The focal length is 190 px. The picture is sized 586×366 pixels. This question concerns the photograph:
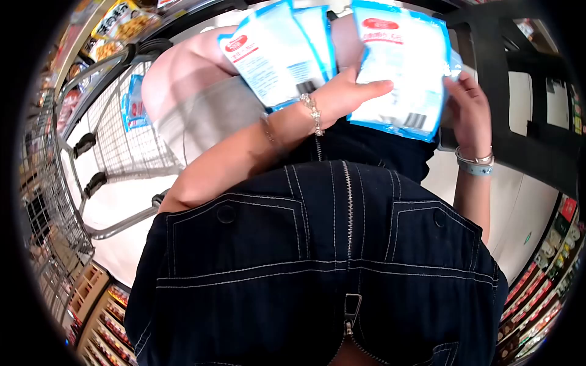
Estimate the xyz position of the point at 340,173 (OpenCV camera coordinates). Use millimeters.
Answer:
(26, -6, 140)

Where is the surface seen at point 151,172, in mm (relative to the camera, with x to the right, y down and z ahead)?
(-578, -33, 533)

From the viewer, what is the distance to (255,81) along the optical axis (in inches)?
10.57

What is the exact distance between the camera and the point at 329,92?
19.1 cm

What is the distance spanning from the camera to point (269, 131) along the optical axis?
0.20 m

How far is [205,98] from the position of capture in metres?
0.23

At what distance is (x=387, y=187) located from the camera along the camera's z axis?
0.448 feet

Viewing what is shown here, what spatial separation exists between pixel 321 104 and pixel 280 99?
5.65 inches

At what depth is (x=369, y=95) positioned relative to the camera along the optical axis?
19.0 cm

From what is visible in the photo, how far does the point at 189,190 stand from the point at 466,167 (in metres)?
0.35

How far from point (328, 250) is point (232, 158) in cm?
14.1

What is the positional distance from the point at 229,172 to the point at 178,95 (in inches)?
6.28

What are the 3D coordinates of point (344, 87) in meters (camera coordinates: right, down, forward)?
(0.045, -0.105, 0.190)

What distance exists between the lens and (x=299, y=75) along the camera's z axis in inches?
10.28

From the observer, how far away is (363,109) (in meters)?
0.23

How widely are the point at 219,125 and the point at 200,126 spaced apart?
32mm

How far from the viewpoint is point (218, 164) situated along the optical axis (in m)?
0.19
